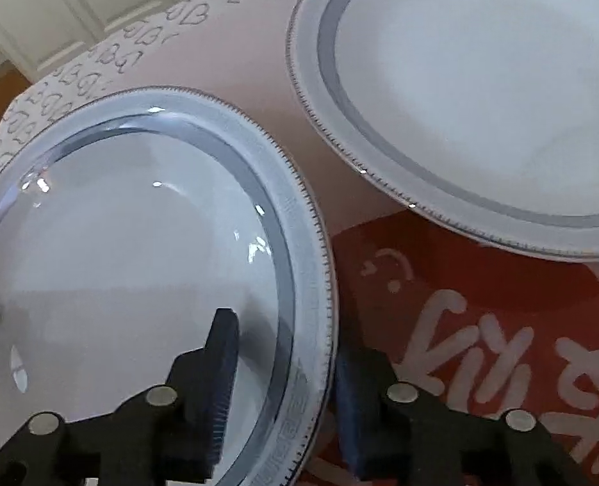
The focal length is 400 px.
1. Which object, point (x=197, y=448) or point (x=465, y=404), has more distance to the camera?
point (x=465, y=404)
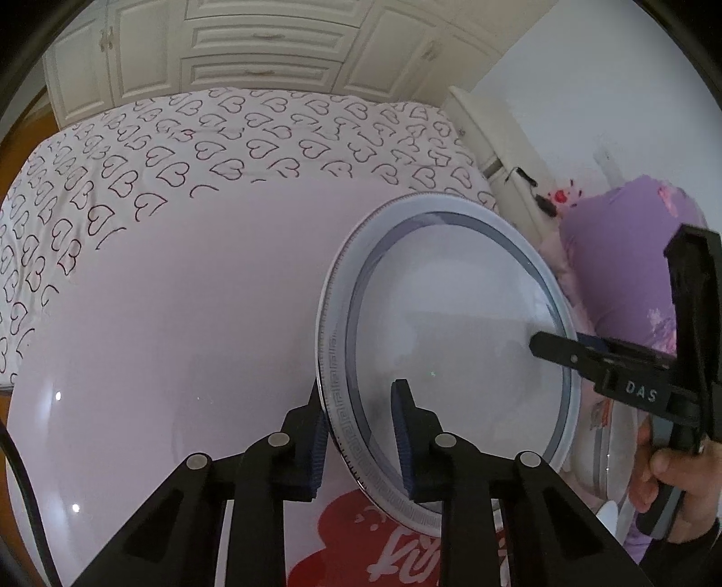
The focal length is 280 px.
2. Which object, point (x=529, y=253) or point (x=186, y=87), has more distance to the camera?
point (x=186, y=87)
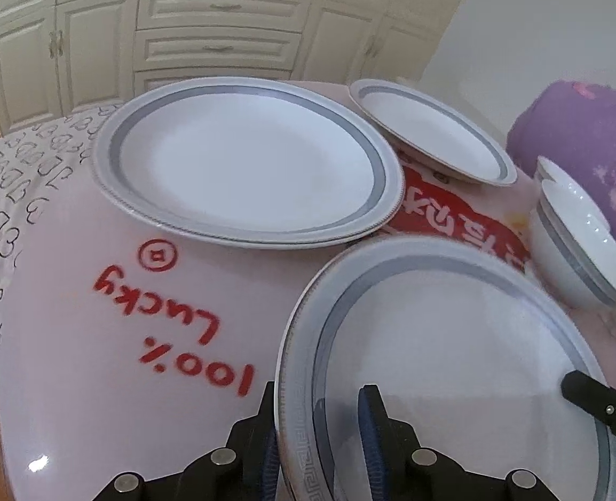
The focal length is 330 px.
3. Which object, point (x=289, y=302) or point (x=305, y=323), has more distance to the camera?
point (x=289, y=302)
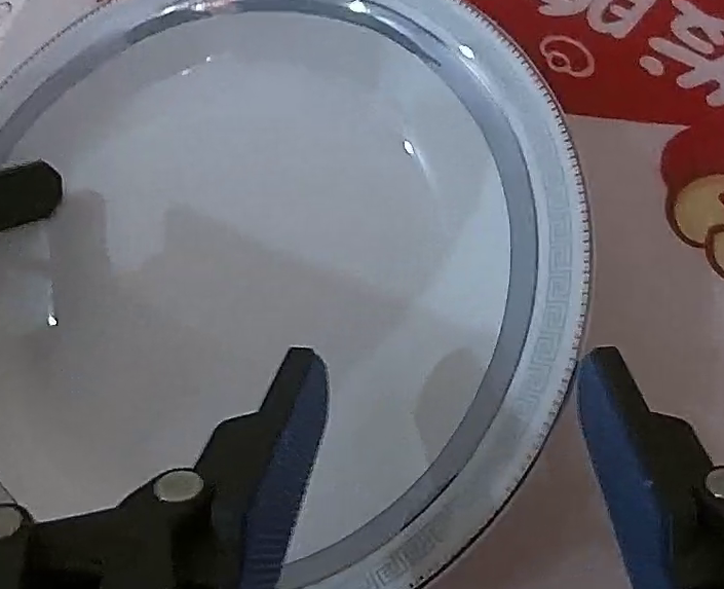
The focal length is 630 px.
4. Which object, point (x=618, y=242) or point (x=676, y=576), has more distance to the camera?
point (x=618, y=242)
